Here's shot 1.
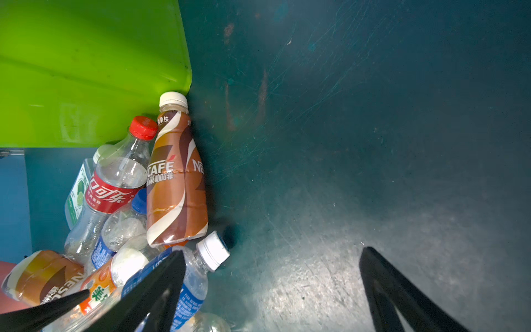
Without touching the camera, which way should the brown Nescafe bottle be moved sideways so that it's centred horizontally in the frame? Right.
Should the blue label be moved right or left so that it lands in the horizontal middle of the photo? Right.
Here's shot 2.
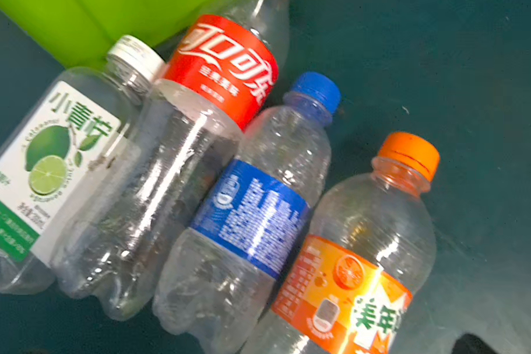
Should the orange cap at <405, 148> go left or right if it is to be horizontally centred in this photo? Left.
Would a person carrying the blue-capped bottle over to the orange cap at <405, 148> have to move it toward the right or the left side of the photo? Right.
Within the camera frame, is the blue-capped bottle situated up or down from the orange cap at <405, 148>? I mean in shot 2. Down.
